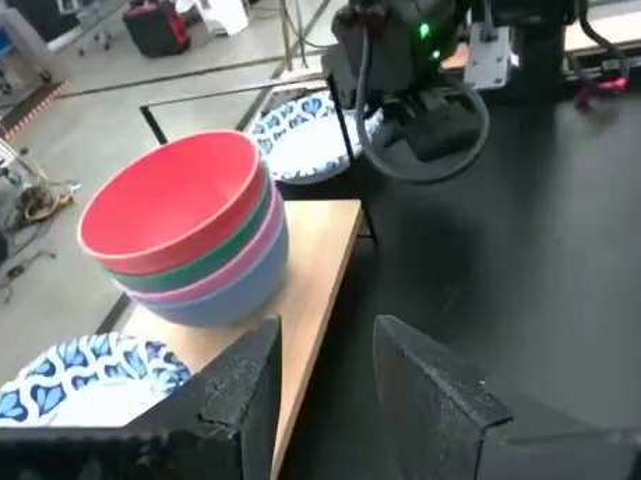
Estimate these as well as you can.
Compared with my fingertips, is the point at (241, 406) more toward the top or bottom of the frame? Bottom.
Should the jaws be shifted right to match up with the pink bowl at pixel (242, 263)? No.
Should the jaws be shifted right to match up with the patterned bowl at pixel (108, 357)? No.
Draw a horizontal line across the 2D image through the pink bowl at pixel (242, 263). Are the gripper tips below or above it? Below.
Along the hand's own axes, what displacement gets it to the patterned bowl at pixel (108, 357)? Left by 14.7cm, then down by 13.4cm, then forward by 19.8cm.
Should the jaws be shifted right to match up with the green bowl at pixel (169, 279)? No.
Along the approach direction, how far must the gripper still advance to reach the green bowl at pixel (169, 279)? 18.3cm.
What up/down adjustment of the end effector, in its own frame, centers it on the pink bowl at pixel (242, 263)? Down by 5.8cm.
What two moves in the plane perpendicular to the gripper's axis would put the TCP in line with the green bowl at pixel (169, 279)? Left by 9.0cm, then down by 6.3cm.
